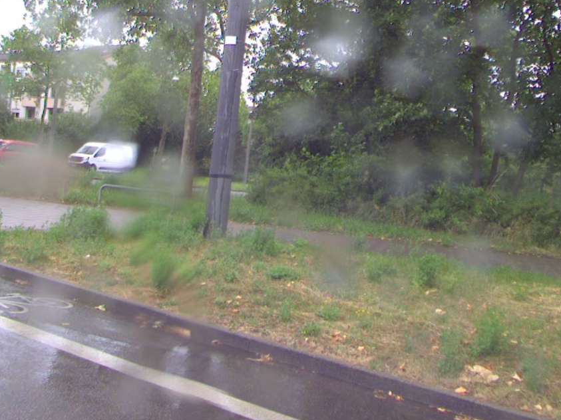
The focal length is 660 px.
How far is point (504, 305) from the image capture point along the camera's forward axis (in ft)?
24.7

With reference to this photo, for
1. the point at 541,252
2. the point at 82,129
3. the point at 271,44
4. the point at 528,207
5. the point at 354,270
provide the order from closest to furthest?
the point at 354,270, the point at 541,252, the point at 528,207, the point at 271,44, the point at 82,129

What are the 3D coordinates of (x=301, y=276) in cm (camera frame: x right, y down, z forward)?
(24, 76, 798)

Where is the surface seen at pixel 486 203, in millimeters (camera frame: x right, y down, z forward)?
(4630, -146, 15124)

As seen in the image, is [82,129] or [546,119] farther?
[82,129]

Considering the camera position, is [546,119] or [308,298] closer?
[308,298]

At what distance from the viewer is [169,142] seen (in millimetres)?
77060

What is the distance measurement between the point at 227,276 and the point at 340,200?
1082 centimetres

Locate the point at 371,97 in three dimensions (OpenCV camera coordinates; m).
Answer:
(2.85, -3.43, 20.74)

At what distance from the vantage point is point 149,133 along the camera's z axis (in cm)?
7221

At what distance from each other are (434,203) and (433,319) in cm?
1098

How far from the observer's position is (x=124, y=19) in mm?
16877

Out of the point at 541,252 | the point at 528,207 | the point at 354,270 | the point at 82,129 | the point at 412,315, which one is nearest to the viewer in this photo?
the point at 412,315

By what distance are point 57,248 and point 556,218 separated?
35.0 ft

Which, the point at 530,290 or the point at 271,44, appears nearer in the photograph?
the point at 530,290

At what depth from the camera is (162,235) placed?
28.6 feet

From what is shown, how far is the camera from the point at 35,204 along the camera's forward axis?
15.1m

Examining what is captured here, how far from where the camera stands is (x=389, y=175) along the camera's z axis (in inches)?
712

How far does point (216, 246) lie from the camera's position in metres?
9.53

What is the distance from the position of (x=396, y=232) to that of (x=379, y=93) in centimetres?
513

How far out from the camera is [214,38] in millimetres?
30317

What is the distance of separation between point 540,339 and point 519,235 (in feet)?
28.0

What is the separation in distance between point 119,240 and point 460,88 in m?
17.0
